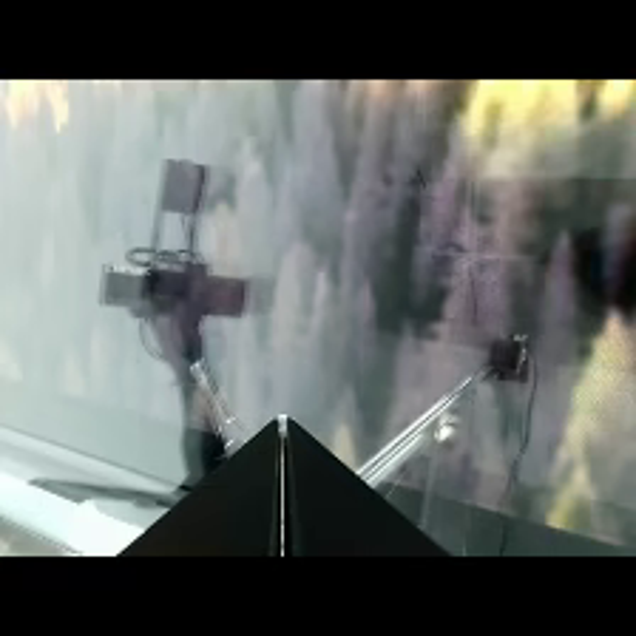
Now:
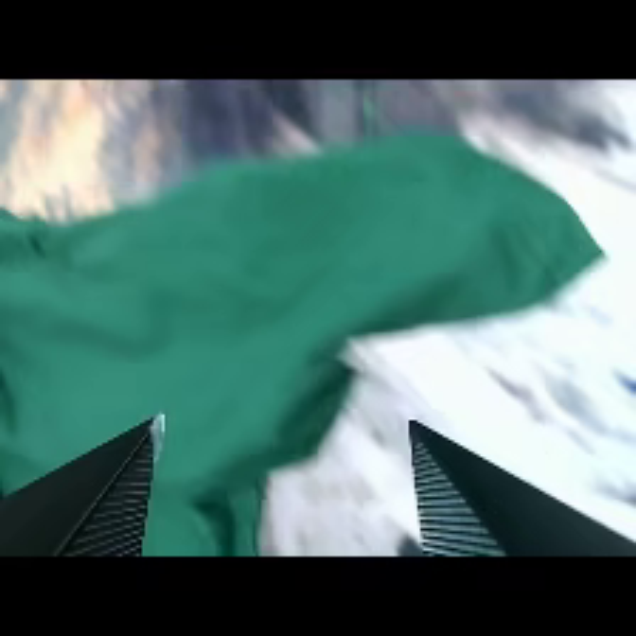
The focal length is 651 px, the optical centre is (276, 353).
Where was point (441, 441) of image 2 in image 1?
on the gripper
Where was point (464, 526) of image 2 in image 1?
on the gripper
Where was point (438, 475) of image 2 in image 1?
on the gripper
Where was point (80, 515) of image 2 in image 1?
on the gripper
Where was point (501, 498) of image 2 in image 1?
on the gripper
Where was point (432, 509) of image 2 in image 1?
on the gripper
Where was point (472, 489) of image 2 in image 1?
on the gripper
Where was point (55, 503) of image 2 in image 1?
on the gripper
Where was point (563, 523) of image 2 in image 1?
on the gripper
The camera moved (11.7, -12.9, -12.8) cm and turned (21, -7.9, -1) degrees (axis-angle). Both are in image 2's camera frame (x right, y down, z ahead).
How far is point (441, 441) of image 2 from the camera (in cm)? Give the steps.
Match in image 1: it moves with the camera, so can't triangulate
Depth: about 15.2 cm
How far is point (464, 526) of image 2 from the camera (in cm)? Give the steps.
Match in image 1: it moves with the camera, so can't triangulate
Depth: about 13.1 cm
